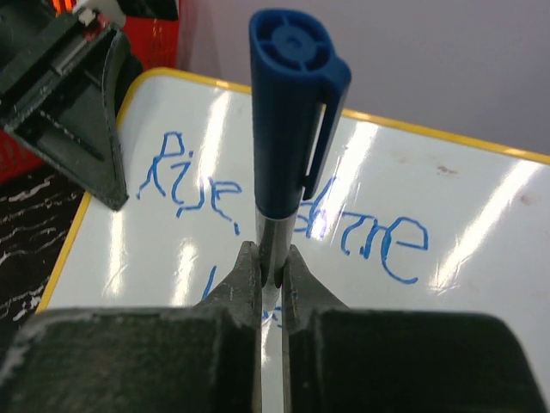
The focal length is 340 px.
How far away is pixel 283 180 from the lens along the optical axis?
6.4 centimetres

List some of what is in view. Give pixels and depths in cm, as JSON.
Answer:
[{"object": "marker", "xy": [289, 120], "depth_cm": 5.0}]

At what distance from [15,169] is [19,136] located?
285 millimetres

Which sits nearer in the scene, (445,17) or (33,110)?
(33,110)

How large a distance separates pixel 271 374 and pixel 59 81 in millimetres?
227

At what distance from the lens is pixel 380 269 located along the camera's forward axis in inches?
8.08

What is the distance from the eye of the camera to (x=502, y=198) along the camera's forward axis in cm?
20.7

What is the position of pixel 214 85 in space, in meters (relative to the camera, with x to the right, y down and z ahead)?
(-0.048, -0.094, 0.253)

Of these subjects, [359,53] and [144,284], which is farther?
[359,53]

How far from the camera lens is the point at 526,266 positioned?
197 mm

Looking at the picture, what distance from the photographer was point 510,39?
45.1 cm

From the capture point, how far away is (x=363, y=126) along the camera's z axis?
23.1 centimetres

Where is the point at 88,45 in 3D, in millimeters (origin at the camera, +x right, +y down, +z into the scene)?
(-124, -108, 219)

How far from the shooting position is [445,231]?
20.6cm

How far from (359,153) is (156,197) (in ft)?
0.47

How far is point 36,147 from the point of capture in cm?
22.3

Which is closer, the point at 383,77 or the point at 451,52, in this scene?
the point at 451,52

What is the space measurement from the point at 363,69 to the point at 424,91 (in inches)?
4.17
